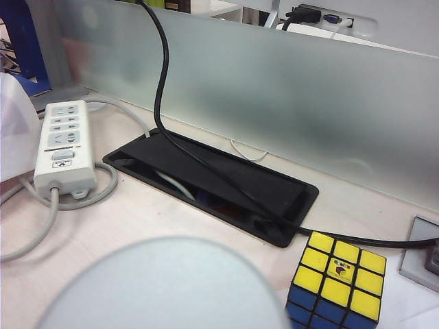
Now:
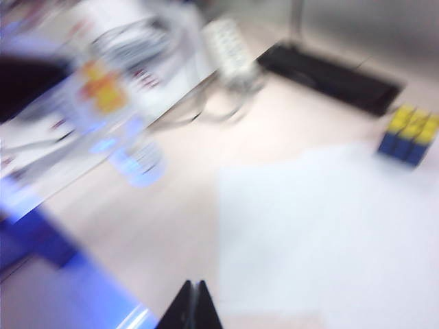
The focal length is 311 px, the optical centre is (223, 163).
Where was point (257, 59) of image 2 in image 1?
[107, 156]
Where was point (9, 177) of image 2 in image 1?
out of view
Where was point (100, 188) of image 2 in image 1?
out of view
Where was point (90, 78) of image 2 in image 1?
out of view
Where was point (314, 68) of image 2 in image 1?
[188, 169]
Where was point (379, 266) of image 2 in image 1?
out of view
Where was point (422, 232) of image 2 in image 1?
out of view
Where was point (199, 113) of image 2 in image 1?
out of view
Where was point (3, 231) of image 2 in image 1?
out of view
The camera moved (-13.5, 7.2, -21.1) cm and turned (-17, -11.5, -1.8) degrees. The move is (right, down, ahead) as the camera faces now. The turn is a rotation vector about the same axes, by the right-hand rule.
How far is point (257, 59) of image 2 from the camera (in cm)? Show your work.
Match in image 1: (107, 156)
Lens distortion: small
Without the rotation = (107, 156) rotated by (17, 11.5, 1.8) degrees = (172, 60)
Parallax in x = 172 - 257 = -85 px
Pixels from centre = 172 - 223 = -51 px
Depth = (focal length · move right - pixels from centre · move ahead) / parallax = (311 · (-13.5) - (-51) · (-21.1)) / (-85) = (-4198.5 - 1076.1) / (-85) = -5274.6 / (-85) = 62.1 cm
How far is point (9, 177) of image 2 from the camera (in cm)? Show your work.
Match in image 1: out of view, so can't triangulate
Depth ≈ 48.0 cm
